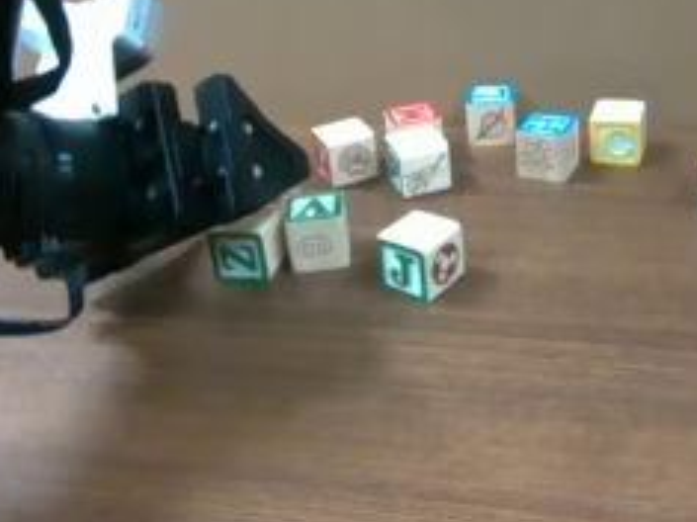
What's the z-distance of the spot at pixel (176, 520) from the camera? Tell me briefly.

Looks like 37.0 cm.

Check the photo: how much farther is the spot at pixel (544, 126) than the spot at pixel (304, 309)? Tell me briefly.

Approximately 7.4 cm.

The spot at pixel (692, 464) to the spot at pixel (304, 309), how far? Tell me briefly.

Looks like 19.8 cm.

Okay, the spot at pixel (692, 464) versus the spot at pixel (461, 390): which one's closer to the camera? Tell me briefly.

the spot at pixel (692, 464)

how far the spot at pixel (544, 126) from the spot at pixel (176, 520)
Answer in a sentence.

It comes to 30.5 cm.

